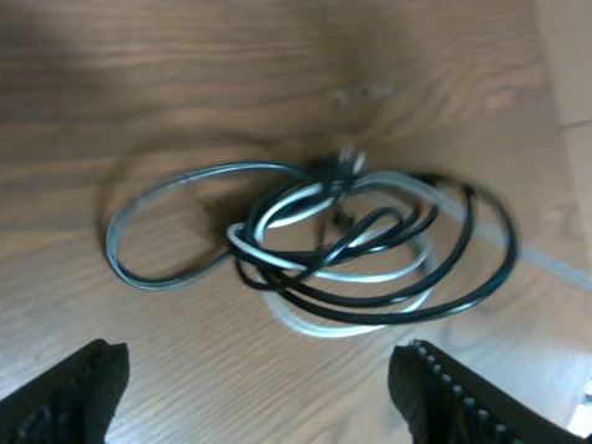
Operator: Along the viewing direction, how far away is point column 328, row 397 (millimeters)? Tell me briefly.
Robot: Point column 328, row 397 appears at a camera distance of 281 mm.
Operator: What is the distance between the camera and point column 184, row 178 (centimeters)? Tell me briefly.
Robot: Point column 184, row 178 is at a depth of 22.0 cm.
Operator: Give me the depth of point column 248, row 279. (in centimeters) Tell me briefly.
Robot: The camera is separated from point column 248, row 279 by 24.1 cm.
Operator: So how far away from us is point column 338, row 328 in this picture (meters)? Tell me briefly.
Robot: Point column 338, row 328 appears at a camera distance of 0.294 m.
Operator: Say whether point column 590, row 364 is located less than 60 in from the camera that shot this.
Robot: Yes.
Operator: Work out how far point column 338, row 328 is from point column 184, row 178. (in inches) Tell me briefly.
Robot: The real-world distance between point column 338, row 328 and point column 184, row 178 is approximately 6.1 in.
